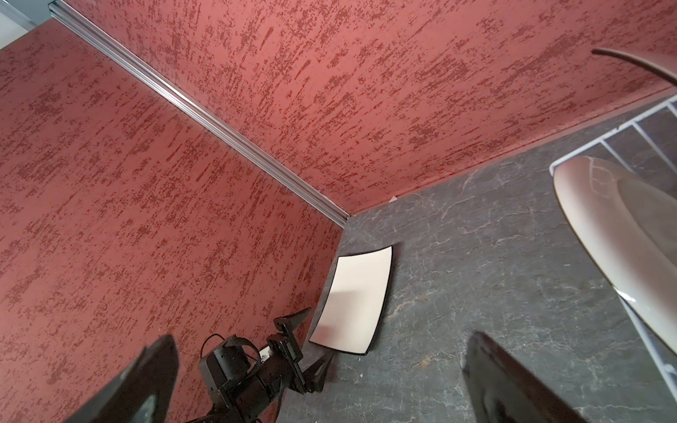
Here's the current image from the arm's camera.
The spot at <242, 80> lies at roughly 657 mm from the camera.
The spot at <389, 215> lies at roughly 776 mm from the camera.
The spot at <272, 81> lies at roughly 627 mm from the camera.
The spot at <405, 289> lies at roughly 598 mm from the camera.
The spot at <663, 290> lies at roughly 185 mm from the camera.
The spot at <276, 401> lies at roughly 762 mm from the camera.
